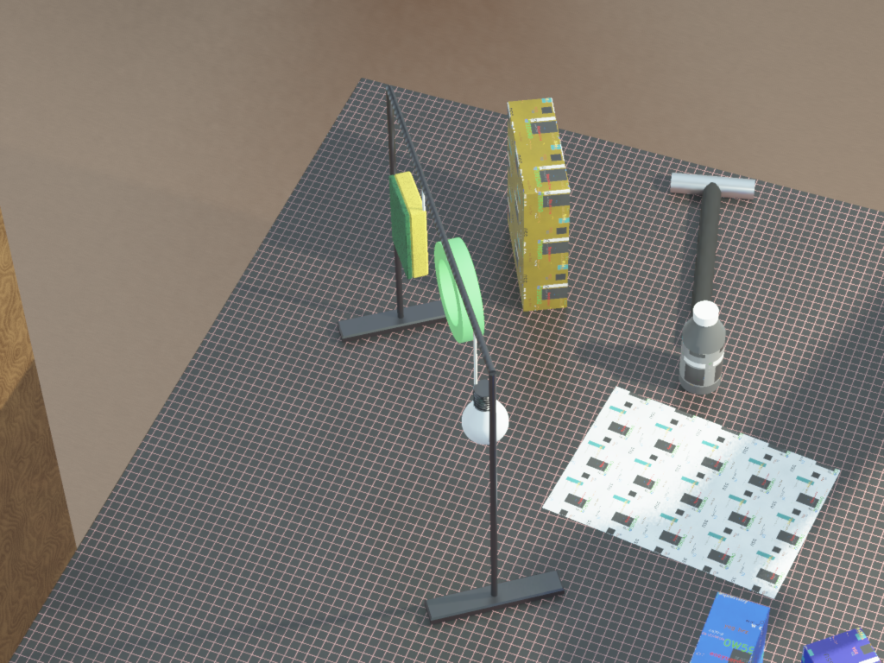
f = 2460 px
**Could you figure out which of the hammer seen at [709, 222] and the bulb seen at [480, 416] is farther away? Answer in a sentence.**
Of the hammer seen at [709, 222] and the bulb seen at [480, 416], the one farther from the camera is the hammer.

**closer one? the surface at [468, 261] / the surface at [811, 209]
Answer in a sentence.**
In this photo, of the surface at [468, 261] and the surface at [811, 209], the one closer to the camera is the surface at [468, 261].

**What's the camera depth reading for the box seen at [538, 204]? Answer in m. Answer in a sentence.**
The box seen at [538, 204] lies at roughly 3.00 m from the camera.

**I'd like the distance from the camera to the surface at [615, 234]. Answer in m. Answer in a sentence.**
The camera is separated from the surface at [615, 234] by 3.23 m.

**Answer this for the image: the surface at [724, 196] closer to the camera than the surface at [777, 615]? Return a boolean.**
False

